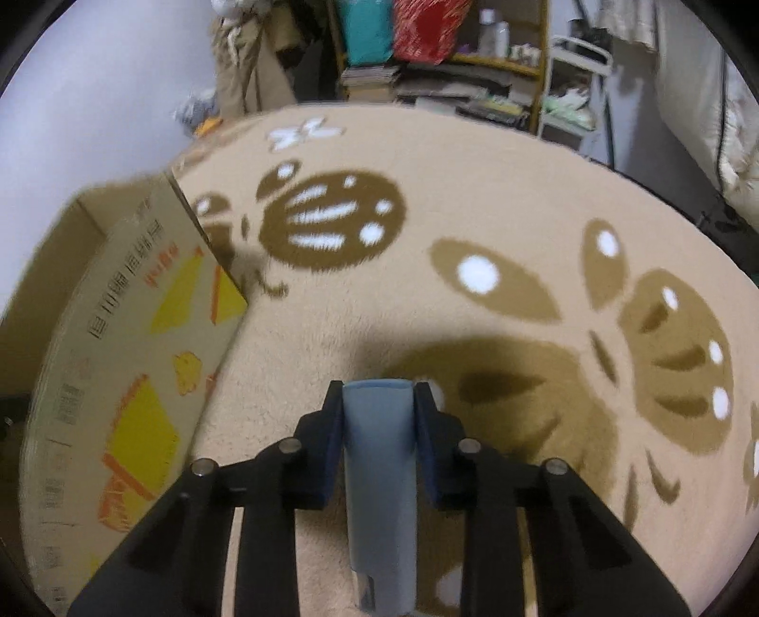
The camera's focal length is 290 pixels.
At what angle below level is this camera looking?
approximately 59 degrees
